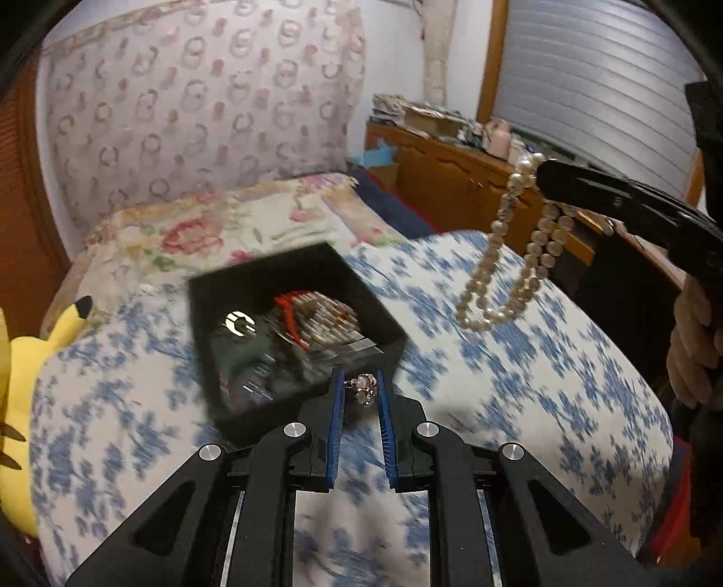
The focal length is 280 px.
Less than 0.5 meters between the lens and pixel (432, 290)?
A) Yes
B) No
A)
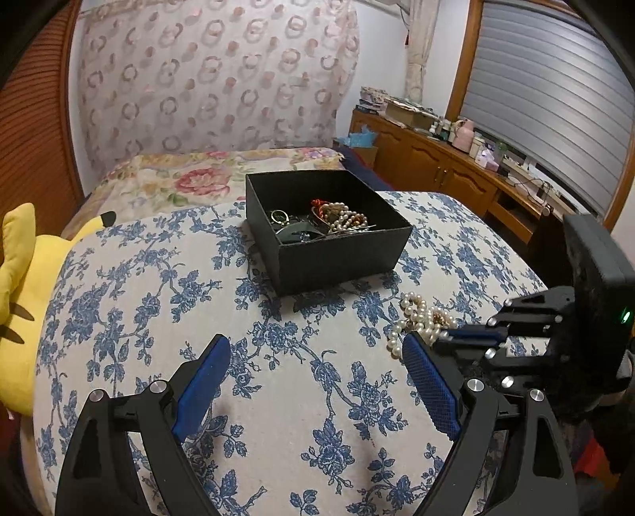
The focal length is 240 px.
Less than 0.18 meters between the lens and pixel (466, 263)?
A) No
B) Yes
A)
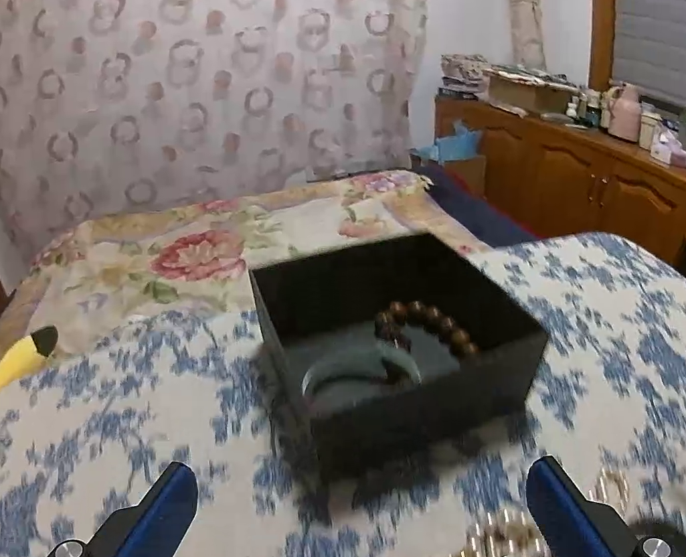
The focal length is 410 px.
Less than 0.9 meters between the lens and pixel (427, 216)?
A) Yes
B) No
B)
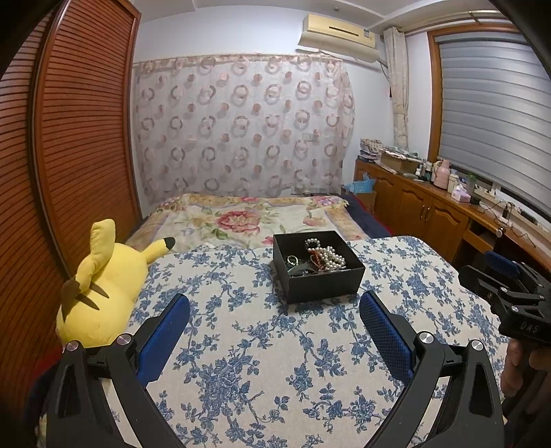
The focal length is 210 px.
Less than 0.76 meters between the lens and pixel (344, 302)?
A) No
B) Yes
B)
